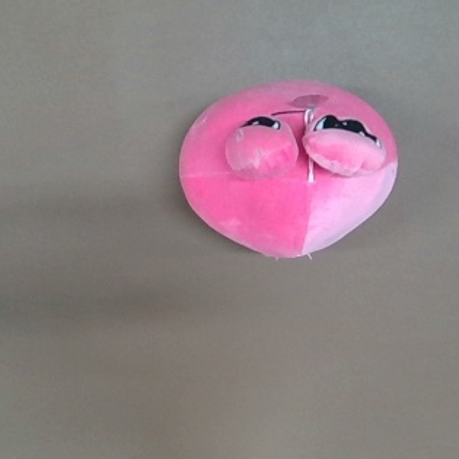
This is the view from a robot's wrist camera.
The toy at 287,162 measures seventeen centimetres across.
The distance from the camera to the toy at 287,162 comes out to thirty-eight centimetres.
